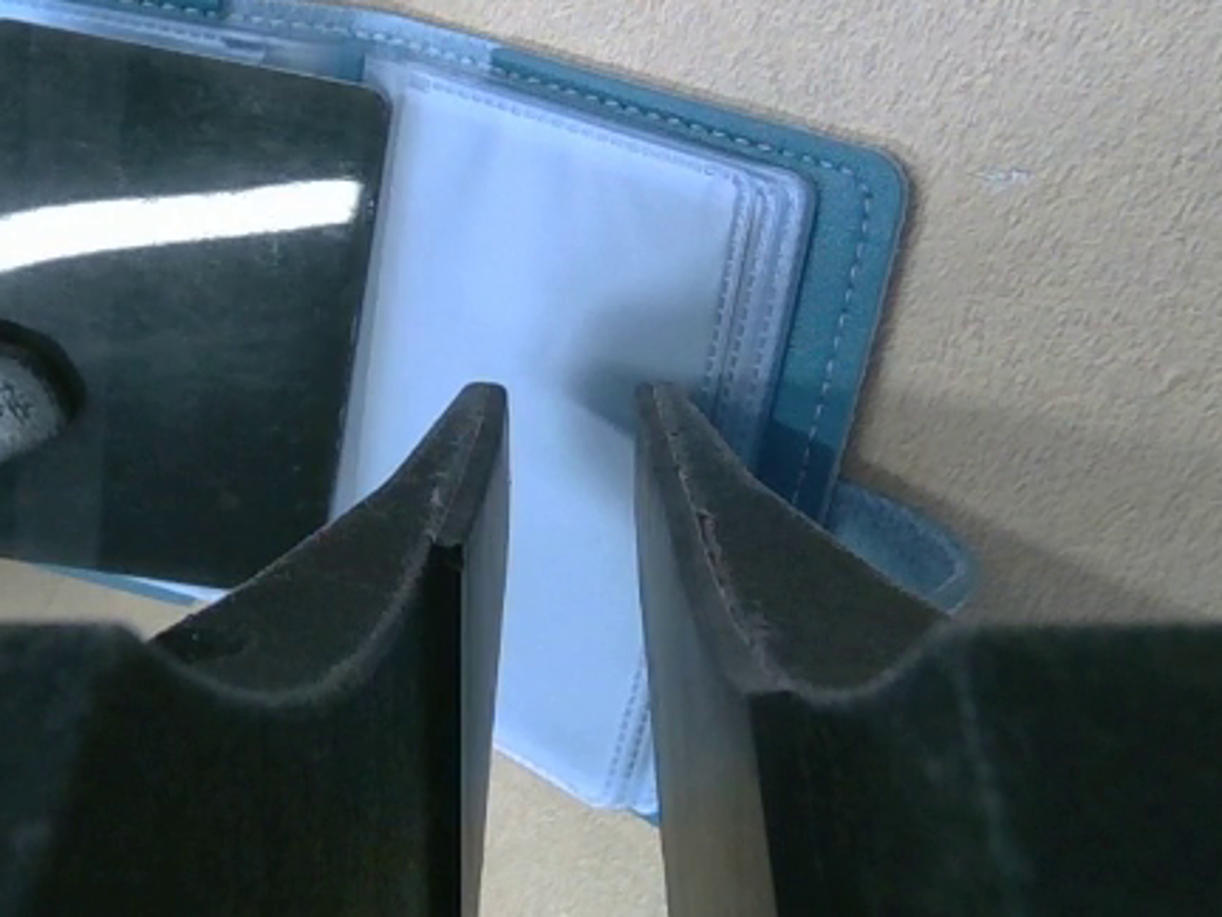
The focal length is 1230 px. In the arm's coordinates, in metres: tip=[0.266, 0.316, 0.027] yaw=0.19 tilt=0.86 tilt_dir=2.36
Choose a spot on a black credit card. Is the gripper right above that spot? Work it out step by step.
Black credit card: at (182, 168)
Going straight down, the gripper lands at: (614, 385)
Gap right in the picture ≈ -0.059 m
Gap up in the picture ≈ 0.026 m
Picture right, in the arm's axes = (cos(yaw), sin(yaw)) = (cos(0.19), sin(0.19)) = (0.982, 0.189)
Picture up, in the arm's axes = (-sin(yaw), cos(yaw)) = (-0.189, 0.982)
Move = gap right × picture right + gap up × picture up = -0.059 × (0.982, 0.189) + 0.026 × (-0.189, 0.982) = (-0.063, 0.014) m
Target = tip + move = (0.266, 0.316) + (-0.063, 0.014) = (0.203, 0.330) m
Length of the move = √((-0.063)² + 0.014²) = 0.065 m
Lined up (within 0.02 m)? 0.065 ≥ 0.02, so no
